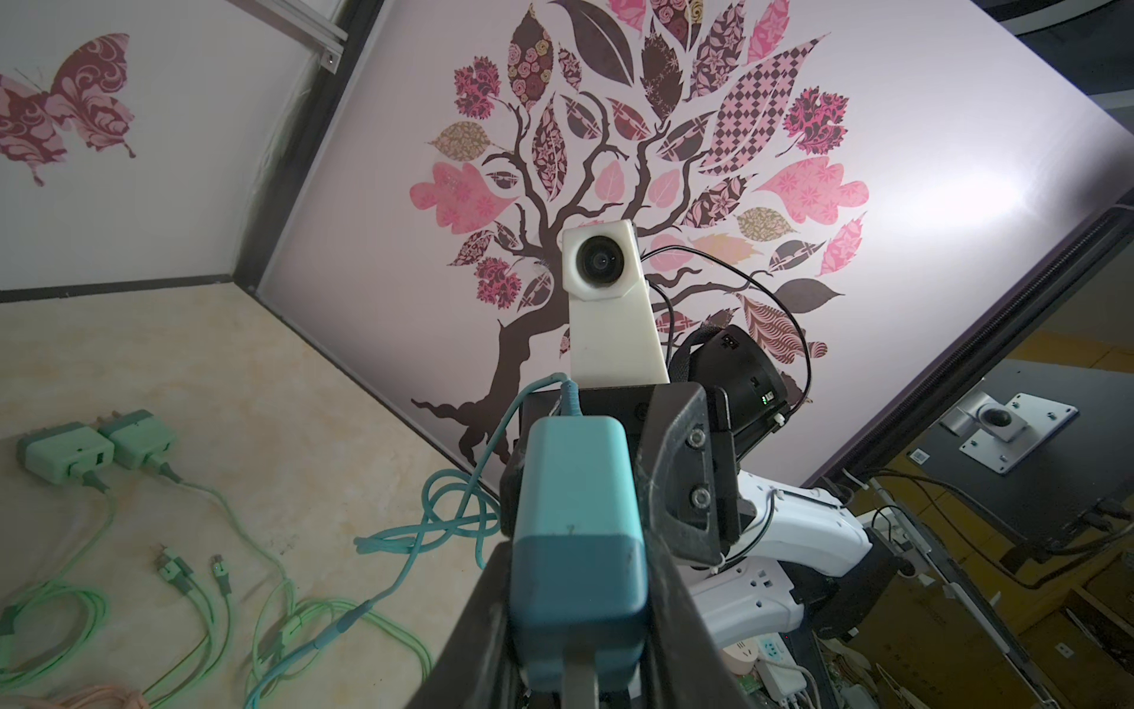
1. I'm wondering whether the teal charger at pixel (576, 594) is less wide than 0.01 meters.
no
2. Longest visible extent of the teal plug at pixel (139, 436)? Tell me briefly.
0.061 meters or so.
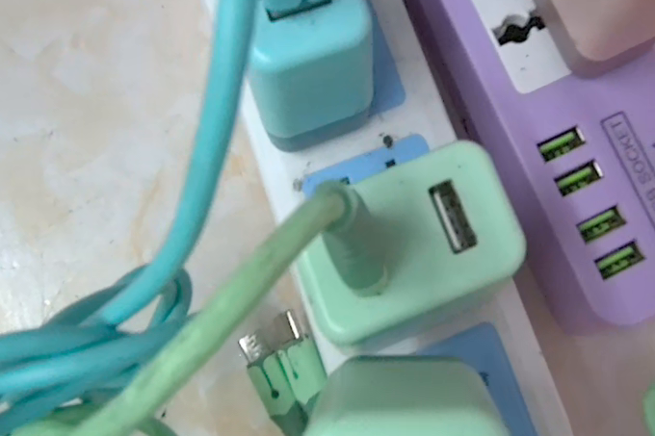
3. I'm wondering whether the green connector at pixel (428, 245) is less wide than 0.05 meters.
yes
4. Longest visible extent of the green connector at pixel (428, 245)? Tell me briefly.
0.040 meters or so.
